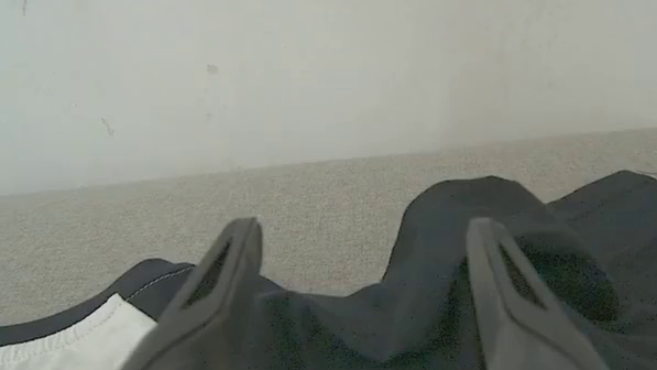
Q1. So which is further, pixel x=534, y=328 or pixel x=305, y=346?
A1. pixel x=305, y=346

Q2. Which is nearer to the camera, would you say: pixel x=108, y=55 or pixel x=387, y=366?
A2. pixel x=387, y=366

Q3. Range to pixel x=139, y=249? No need to be exact.
A3. roughly 33 centimetres

Q4. Next: pixel x=164, y=112 or pixel x=376, y=343, which is closer to the camera?
A4. pixel x=376, y=343

